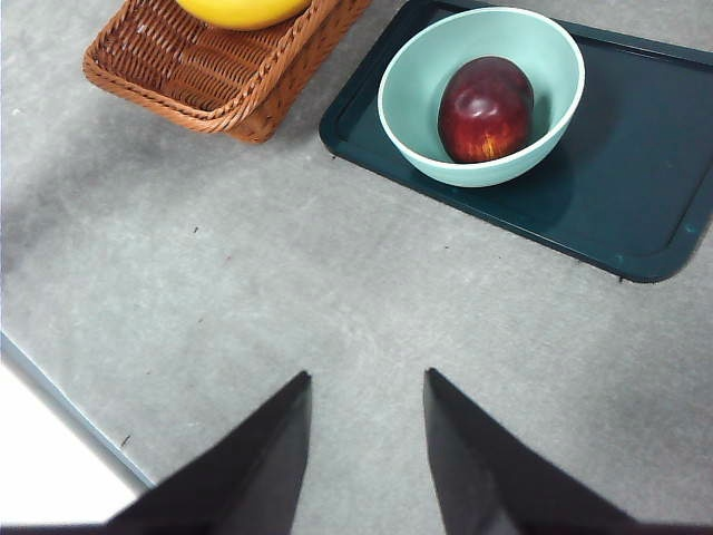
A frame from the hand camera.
The forward distance from the fingertips along the gripper's axis to the dark tray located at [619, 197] is 7.7 inches.
The gap between the jaw tips and the apple is about 8.7 inches.
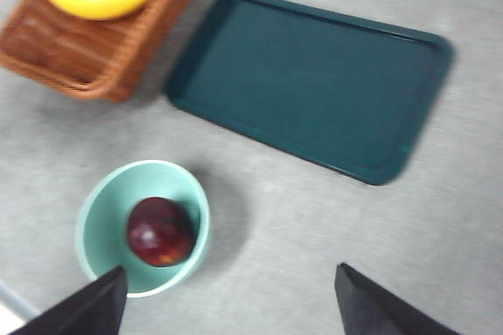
The forward distance from the fingertips along the gripper's axis to the dark tray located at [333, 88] is 11.6 inches.
The gap between the jaw tips and the teal bowl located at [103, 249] is about 10.3 inches.
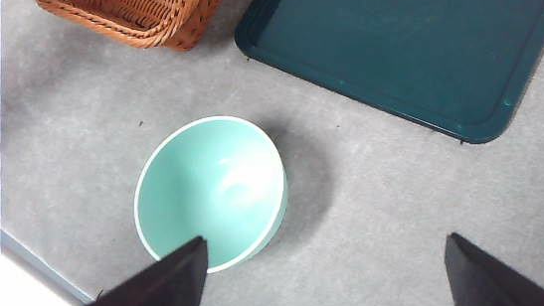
The forward distance from the fingertips along the gripper's axis to the wicker basket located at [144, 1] is 15.7 inches.
The gap between the jaw tips and the teal bowl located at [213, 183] is about 11.1 inches.
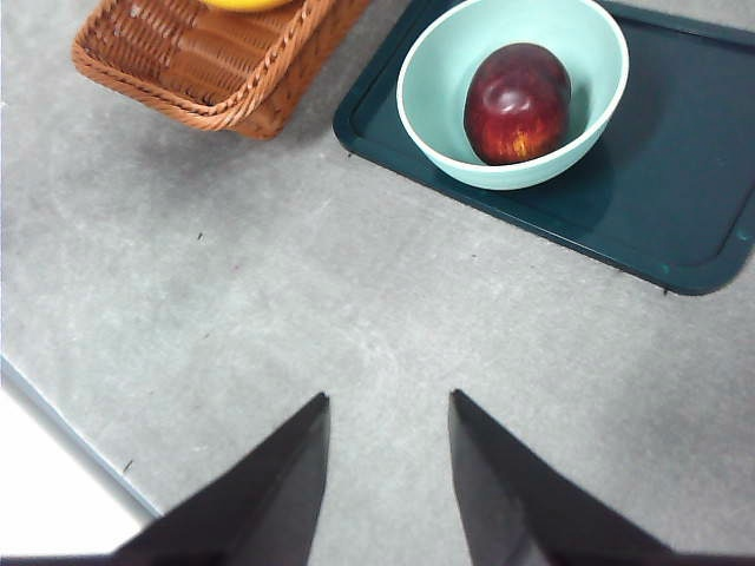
The forward distance from the fingertips along the gripper's axis to the apple is 7.5 inches.
The gap between the jaw tips and the basket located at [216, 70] is about 15.2 inches.
